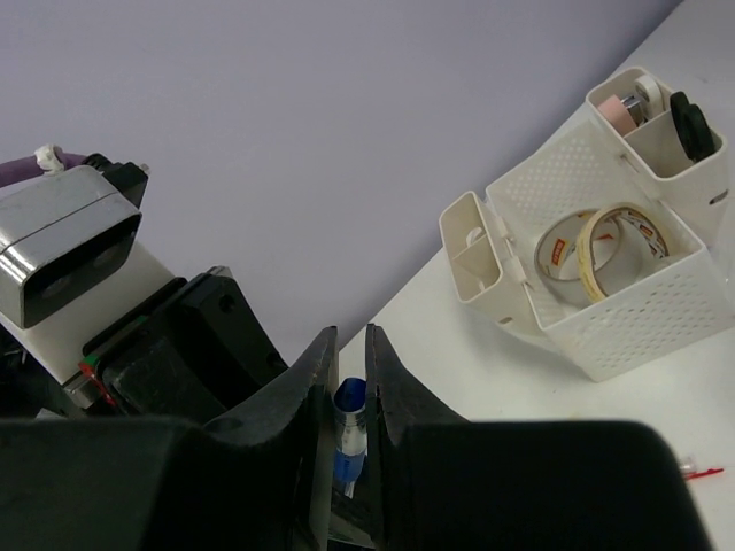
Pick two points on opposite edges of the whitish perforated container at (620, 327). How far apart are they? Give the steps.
Real size ≈ 22.1 cm
Edge pixels: (543, 149), (661, 355)
Apparent size = √((661 - 543)² + (355 - 149)²) = 237 px
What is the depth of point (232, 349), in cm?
18.4
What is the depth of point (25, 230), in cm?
13.2
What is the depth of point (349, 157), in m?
0.574
